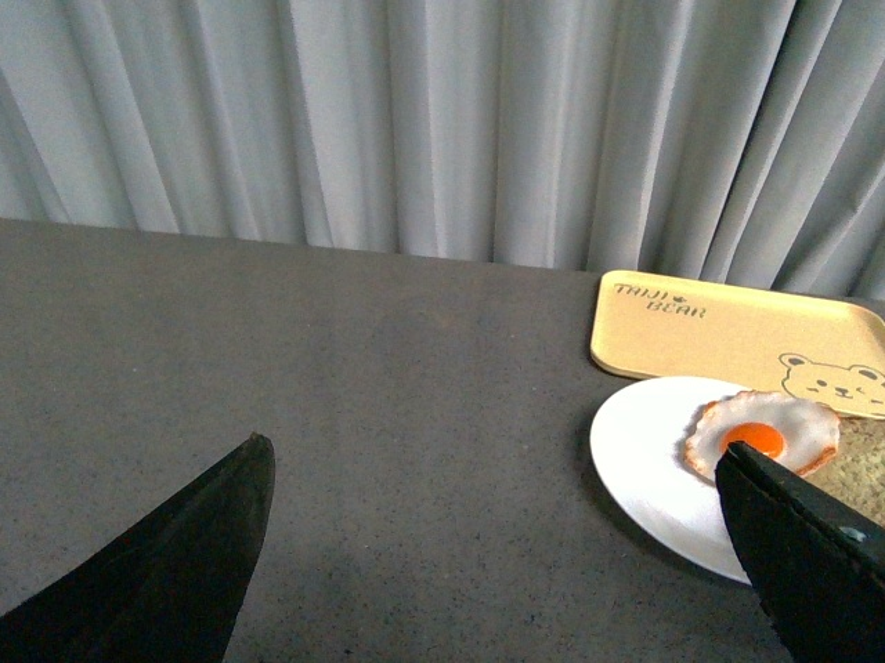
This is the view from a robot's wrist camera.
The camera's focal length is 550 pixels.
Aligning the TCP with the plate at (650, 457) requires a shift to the right.
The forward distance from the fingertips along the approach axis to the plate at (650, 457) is 25.1 centimetres.
